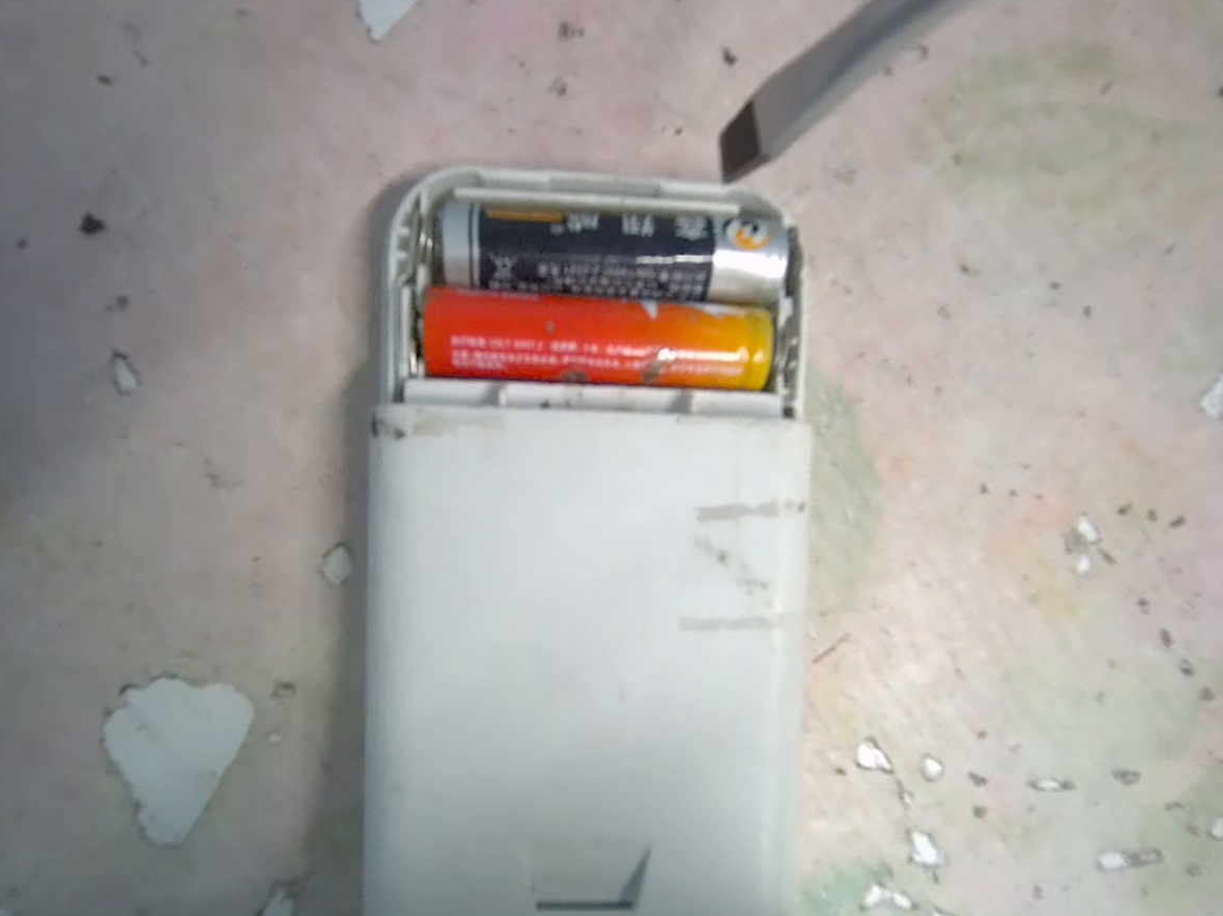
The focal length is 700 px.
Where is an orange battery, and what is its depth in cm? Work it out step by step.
Position in the image: (486, 333)
Opposite edges: (423, 330), (771, 353)
Span in pixels = sqrt((771 - 423)**2 + (353 - 330)**2) = 349 px
True span ~ 4.3 cm
Depth = focal length * true span / span in pixels = 700 * 4.3 / 349 = 8.6 cm
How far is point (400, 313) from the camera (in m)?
0.086
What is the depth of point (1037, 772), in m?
0.109
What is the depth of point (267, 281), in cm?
9.5
